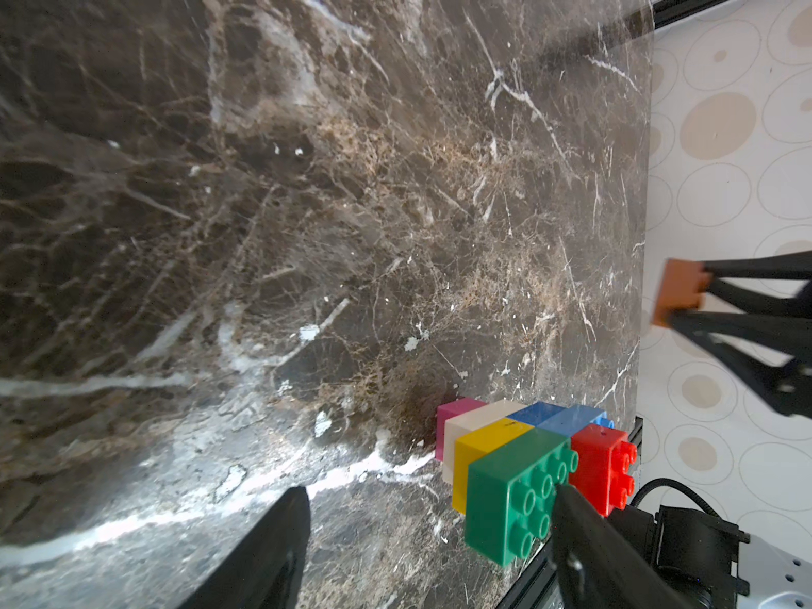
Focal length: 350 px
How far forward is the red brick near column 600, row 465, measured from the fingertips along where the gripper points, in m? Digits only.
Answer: 0.057
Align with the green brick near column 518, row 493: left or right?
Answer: right
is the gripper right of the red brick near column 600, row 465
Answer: nope
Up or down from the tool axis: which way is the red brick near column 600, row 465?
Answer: down
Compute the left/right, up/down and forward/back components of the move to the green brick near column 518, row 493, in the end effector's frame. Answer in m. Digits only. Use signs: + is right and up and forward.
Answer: [0.034, -0.032, 0.027]
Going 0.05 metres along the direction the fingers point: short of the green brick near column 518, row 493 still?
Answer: nope
